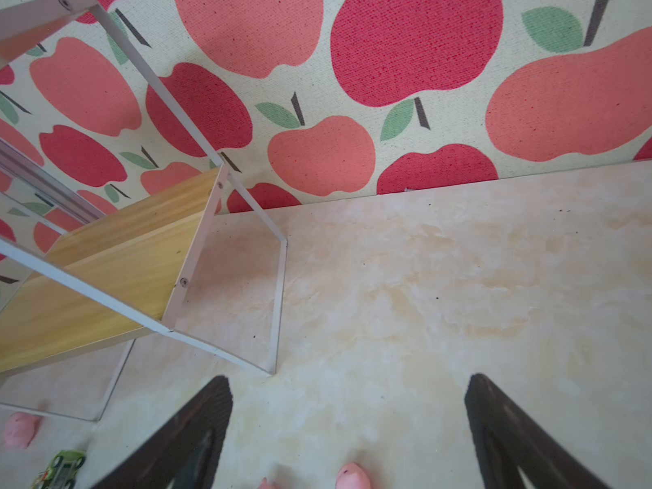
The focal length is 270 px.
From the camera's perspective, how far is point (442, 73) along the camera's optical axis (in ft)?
1.047

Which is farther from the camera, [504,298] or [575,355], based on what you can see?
[504,298]

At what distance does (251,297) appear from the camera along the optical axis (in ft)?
1.435

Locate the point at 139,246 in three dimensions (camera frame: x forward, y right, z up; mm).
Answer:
(322, -207, -1)

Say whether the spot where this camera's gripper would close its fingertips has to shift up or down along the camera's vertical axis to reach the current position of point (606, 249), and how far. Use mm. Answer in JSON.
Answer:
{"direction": "up", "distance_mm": 43}

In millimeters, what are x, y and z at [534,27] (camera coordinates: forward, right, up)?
(263, 219, 212)

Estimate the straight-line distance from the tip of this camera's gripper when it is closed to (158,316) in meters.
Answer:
0.199

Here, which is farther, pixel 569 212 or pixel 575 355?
pixel 569 212

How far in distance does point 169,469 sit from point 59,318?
325 mm

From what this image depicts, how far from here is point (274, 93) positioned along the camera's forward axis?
15.54 inches

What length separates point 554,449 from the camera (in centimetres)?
6.4

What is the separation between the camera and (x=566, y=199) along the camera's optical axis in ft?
1.001

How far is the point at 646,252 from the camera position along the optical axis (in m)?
0.242

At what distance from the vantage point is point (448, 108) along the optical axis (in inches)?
13.50

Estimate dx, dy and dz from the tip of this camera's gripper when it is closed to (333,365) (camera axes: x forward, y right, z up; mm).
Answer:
(221, 2, -81)

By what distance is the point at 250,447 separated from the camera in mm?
308

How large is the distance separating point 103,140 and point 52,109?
0.266 ft

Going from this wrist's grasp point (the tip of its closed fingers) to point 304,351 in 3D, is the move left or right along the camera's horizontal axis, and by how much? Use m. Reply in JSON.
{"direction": "left", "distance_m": 0.032}

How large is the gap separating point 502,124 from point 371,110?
0.173 meters

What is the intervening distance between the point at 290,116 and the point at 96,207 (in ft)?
2.119

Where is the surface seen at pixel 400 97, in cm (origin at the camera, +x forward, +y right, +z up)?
(35.1, 10.0, 18.2)

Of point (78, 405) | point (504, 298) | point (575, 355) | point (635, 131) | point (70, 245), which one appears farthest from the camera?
point (78, 405)

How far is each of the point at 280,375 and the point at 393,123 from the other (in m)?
0.344

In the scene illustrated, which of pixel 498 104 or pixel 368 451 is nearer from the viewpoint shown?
pixel 368 451

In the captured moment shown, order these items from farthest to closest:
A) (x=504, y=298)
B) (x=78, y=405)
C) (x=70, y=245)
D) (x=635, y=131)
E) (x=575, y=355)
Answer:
(x=78, y=405) → (x=70, y=245) → (x=635, y=131) → (x=504, y=298) → (x=575, y=355)

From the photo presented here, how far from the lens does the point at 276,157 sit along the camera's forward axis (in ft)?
1.575

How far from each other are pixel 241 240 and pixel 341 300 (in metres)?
0.262
